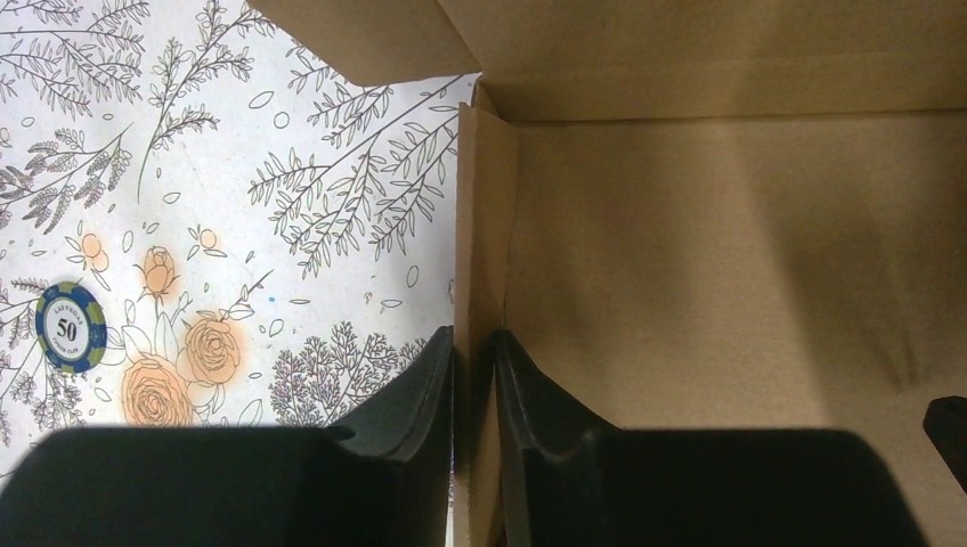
Would the centre of the photo get closer to the box @ (713, 177) if the box @ (713, 177) were nudged slightly rightward?
(1) no
(2) yes
Answer: 1
Would shoving the box @ (713, 177) leftward bring it closer to the middle of the picture?
(1) yes
(2) no
Answer: 1
Imagine wiping the image blank with a sideways stroke beginning at the left border. Does the small poker chip @ (72, 327) vanish ahead of the centre point?
(1) no
(2) yes
Answer: 2
